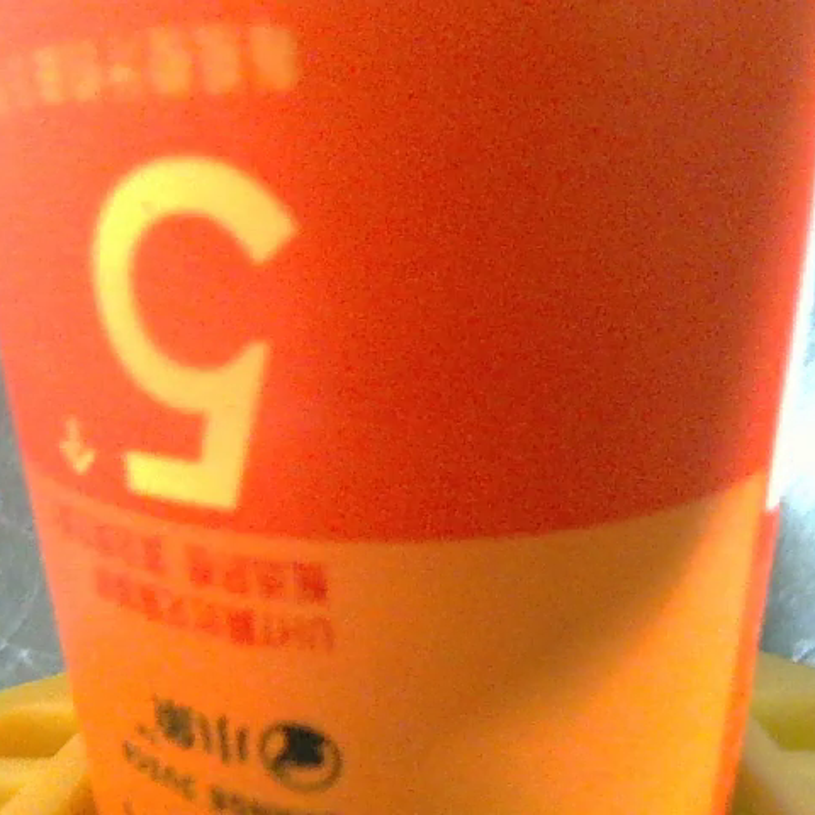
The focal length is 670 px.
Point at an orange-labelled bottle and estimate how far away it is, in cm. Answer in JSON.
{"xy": [413, 338], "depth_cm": 3.7}
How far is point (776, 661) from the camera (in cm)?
7.6
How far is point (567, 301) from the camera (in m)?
0.038
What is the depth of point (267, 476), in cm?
4.1
